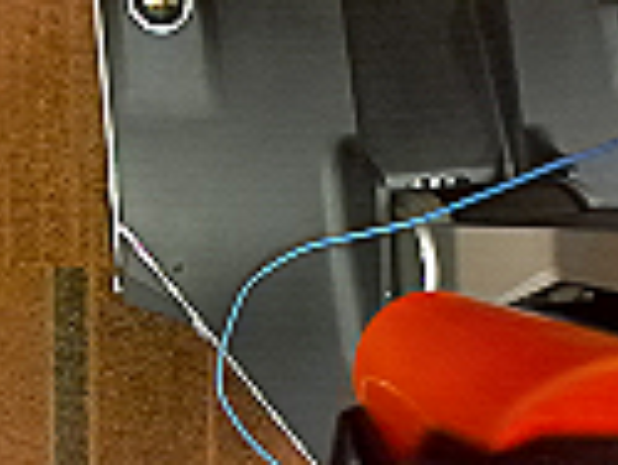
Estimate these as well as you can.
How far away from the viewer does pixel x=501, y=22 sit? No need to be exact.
~50 centimeters
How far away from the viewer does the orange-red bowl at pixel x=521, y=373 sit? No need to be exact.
~9 centimeters
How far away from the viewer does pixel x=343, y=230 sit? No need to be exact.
~40 centimeters
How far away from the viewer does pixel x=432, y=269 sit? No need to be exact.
~34 centimeters
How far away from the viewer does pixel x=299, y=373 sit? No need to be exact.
~41 centimeters
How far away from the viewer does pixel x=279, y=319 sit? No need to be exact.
~41 centimeters
